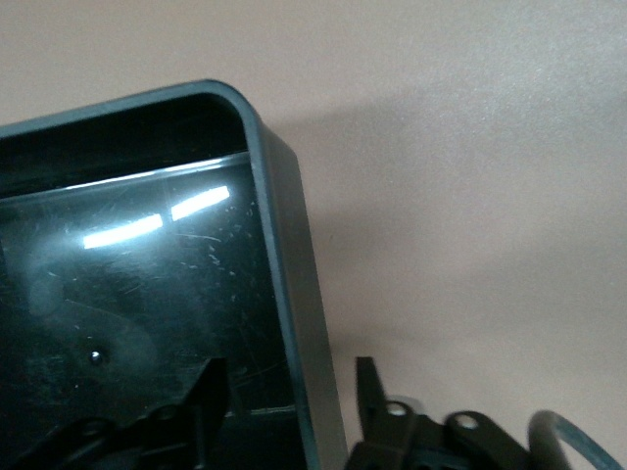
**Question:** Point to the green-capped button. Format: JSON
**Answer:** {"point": null}

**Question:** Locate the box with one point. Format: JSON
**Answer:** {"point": [147, 294]}

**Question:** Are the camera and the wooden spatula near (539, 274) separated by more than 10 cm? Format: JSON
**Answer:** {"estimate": null}

